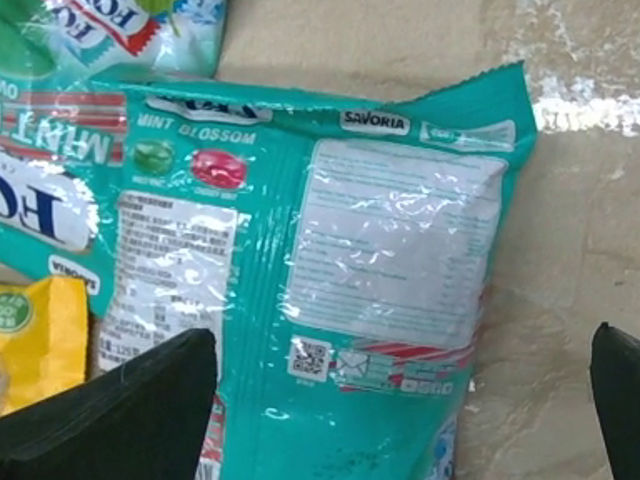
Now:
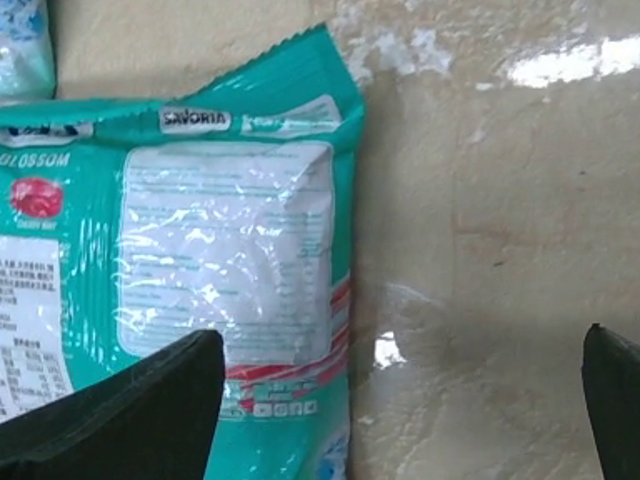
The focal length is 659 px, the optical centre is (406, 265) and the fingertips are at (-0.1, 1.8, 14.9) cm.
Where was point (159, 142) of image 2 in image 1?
[342, 136]
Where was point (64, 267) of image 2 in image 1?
[239, 235]
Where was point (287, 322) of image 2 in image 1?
[445, 310]
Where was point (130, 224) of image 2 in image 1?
[313, 205]
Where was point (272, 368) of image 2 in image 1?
[424, 349]
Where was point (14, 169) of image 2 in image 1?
[195, 139]
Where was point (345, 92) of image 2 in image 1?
[525, 120]
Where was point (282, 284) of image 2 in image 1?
[447, 276]
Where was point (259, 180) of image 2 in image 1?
[442, 183]
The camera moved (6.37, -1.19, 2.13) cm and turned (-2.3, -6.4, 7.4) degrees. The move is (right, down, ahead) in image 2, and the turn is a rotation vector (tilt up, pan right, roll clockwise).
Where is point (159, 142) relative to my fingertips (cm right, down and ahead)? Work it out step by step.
In image 1: (342, 136)
Lens distortion: small
With the camera's turn undone = (342, 136) rotated by (2.3, 6.4, -7.4) degrees = (398, 114)
Parallax in x = 398 - 159 = 239 px
Pixels from centre = 398 - 406 = -8 px
Depth = (focal length · move right - pixels from centre · move ahead) / parallax = (659 · 6.37 - (-8) · 2.13) / 239 = (4197.83 - (-17.04)) / 239 = 4214.87 / 239 = 17.6 cm
Right of the camera = (x - centre x) · depth / focal length = (159 - 406) · 17.6 / 659 = -6.6 cm
Down from the camera = (y - centre y) · depth / focal length = (142 - 265) · 17.6 / 659 = -3.3 cm
Offset = (right, down, depth) - fingertips = (-6.6, -3.3, 17.6) - (-0.1, 1.8, 14.9) = (-6.5, -5.1, 2.7) cm
Would the fingertips close on that exact spot? no
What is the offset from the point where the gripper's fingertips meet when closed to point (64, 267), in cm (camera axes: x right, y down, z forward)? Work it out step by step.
In image 1: (239, 235)
Lens distortion: small
With the camera's turn undone = (239, 235) rotated by (2.3, 6.4, -7.4) degrees = (311, 226)
Parallax in x = 311 - 64 = 247 px
Pixels from centre = 311 - 406 = -95 px
Depth = (focal length · move right - pixels from centre · move ahead) / parallax = (659 · 6.37 - (-95) · 2.13) / 247 = (4197.83 - (-202.35)) / 247 = 4400.18 / 247 = 17.8 cm
Right of the camera ≈ -9.4 cm
Down from the camera ≈ 0.1 cm
Offset = (right, down, depth) - fingertips = (-9.4, 0.1, 17.8) - (-0.1, 1.8, 14.9) = (-9.3, -1.7, 2.9) cm
Would the fingertips close on that exact spot? no
